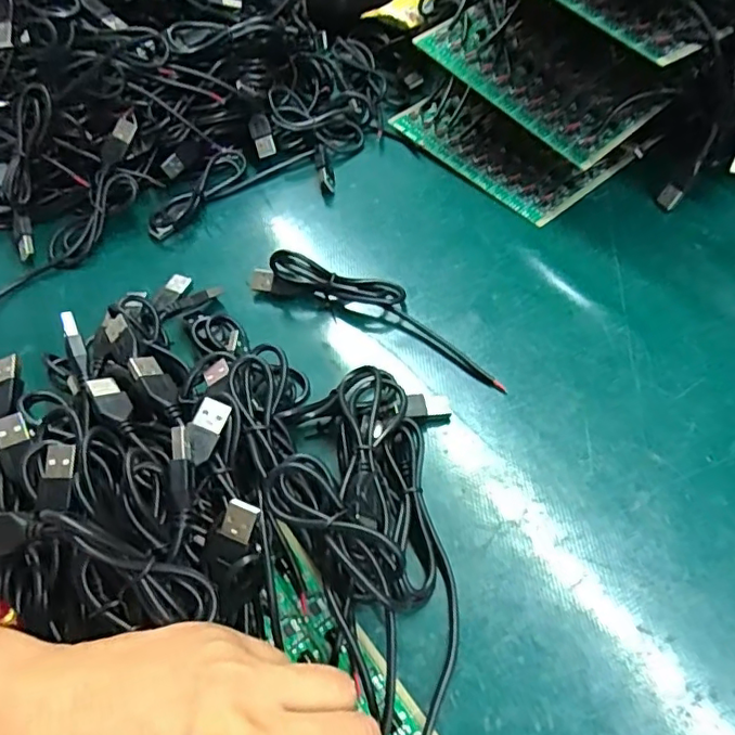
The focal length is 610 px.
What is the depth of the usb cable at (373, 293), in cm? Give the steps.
Opposite edges: (251, 281), (503, 387)
Physical size ≈ 15.1 cm
Size in pixels = √((503 - 251)² + (387 - 281)²) = 273 px
Distance from the camera = focal length × physical size / size in pixels = 610 × 15.1 / 273 = 33.7 cm
